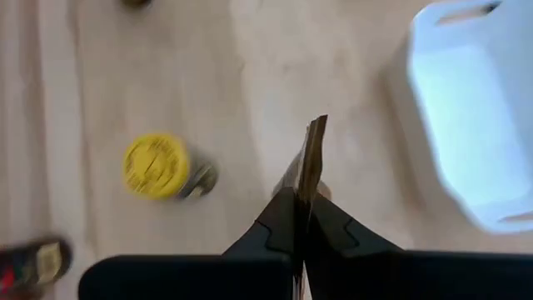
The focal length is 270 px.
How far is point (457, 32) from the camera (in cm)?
27.0
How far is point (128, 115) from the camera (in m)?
0.308
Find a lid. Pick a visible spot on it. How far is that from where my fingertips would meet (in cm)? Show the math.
Where the fingertips would meet: pixel (294, 197), depth: about 10.9 cm
Lid: pixel (156, 157), depth: about 18.9 cm
Ahead = object depth - fingertip depth = 18.9 - 10.9 = 8.0 cm
Right of the fingertips: about -8.9 cm
Down from the fingertips: about -1.4 cm
Distance = sqrt(ahead^2 + right^2 + down^2) = sqrt(8.0^2 + (-8.9)^2 + (-1.4)^2) = 12.0 cm
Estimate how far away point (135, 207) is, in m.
0.290
